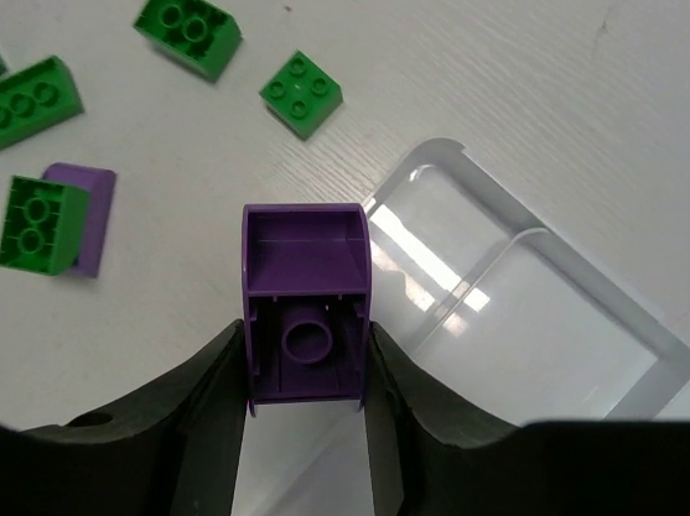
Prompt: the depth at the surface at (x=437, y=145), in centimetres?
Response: 23.6 centimeters

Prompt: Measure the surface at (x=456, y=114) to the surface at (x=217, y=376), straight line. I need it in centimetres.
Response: 22.0 centimeters

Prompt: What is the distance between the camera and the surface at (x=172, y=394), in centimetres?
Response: 8.6 centimeters

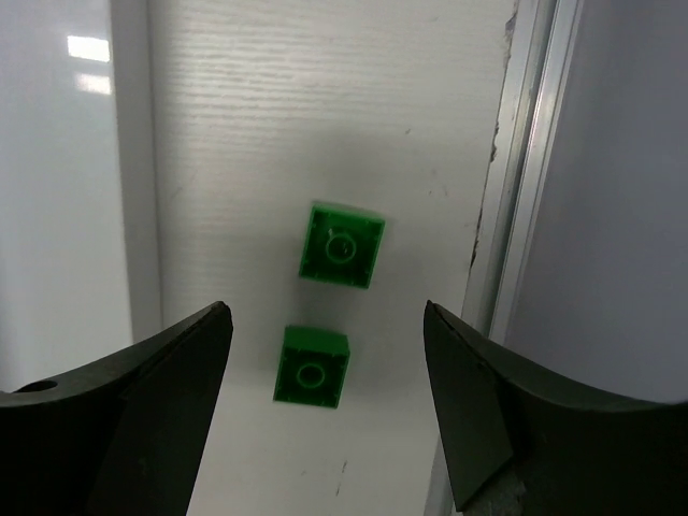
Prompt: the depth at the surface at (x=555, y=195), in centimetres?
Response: 22.4 centimeters

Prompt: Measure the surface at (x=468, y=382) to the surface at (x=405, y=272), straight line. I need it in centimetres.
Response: 11.6 centimeters

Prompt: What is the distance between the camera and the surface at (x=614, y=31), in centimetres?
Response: 19.7 centimeters

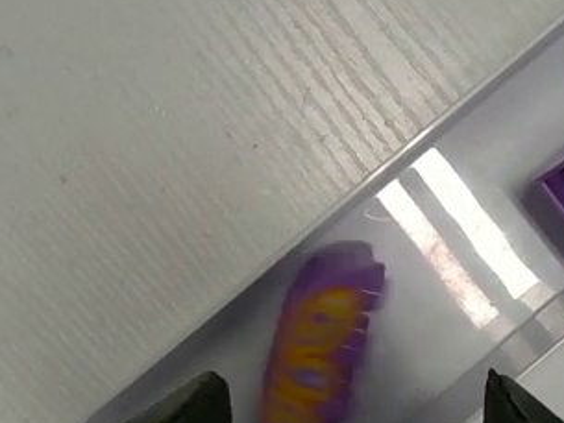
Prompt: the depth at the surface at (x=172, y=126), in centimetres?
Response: 23.0 centimeters

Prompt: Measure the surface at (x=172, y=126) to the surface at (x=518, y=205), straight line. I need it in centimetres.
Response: 10.7 centimeters

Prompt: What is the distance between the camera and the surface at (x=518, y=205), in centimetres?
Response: 21.6 centimeters

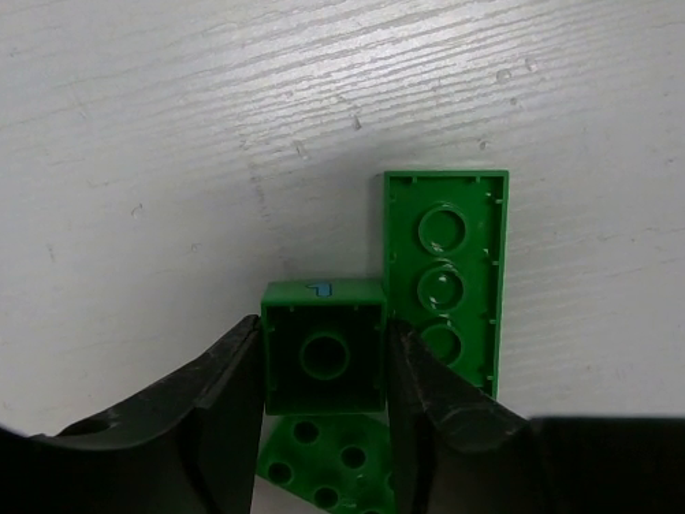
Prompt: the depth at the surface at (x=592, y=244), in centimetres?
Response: 15.5 centimeters

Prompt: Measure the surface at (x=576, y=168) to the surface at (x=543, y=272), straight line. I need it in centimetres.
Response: 3.1 centimeters

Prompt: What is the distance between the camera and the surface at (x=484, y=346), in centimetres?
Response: 15.3 centimeters

